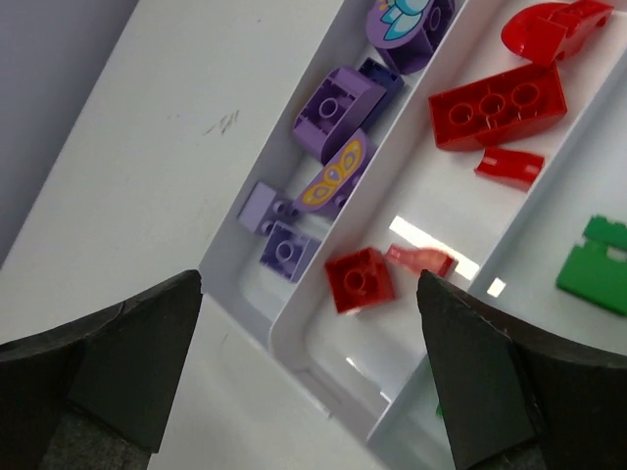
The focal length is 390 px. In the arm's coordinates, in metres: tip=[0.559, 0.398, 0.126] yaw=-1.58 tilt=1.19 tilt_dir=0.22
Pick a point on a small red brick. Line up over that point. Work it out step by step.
Small red brick: pixel (360, 281)
Where the gripper would land: (383, 297)
Gap right in the picture ≈ -0.016 m
Gap up in the picture ≈ 0.011 m
Picture right, in the arm's axes = (cos(yaw), sin(yaw)) = (cos(-1.58), sin(-1.58)) = (-0.009, -1.000)
Picture up, in the arm's axes = (-sin(yaw), cos(yaw)) = (1.000, -0.009)
Move = gap right × picture right + gap up × picture up = -0.016 × (-0.009, -1.000) + 0.011 × (1.000, -0.009) = (0.011, 0.016) m
New position = tip + move = (0.559, 0.398) + (0.011, 0.016) = (0.570, 0.414) m
Distance to move = √(0.011² + 0.016²) = 0.019 m
Already lined up (within 0.02 m)? 0.019 < 0.02, so yes
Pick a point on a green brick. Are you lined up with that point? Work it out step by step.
Green brick: pixel (593, 269)
Where the gripper would land: (383, 297)
Gap right in the picture ≈ 0.098 m
Gap up in the picture ≈ 0.007 m
Picture right, in the arm's axes = (cos(yaw), sin(yaw)) = (cos(-1.58), sin(-1.58)) = (-0.009, -1.000)
Picture up, in the arm's axes = (-sin(yaw), cos(yaw)) = (1.000, -0.009)
Move = gap right × picture right + gap up × picture up = 0.098 × (-0.009, -1.000) + 0.007 × (1.000, -0.009) = (0.006, -0.098) m
New position = tip + move = (0.559, 0.398) + (0.006, -0.098) = (0.565, 0.300) m
Distance to move = √(0.006² + (-0.098)²) = 0.098 m
Lined up (within 0.02 m)? 0.098 ≥ 0.02, so no
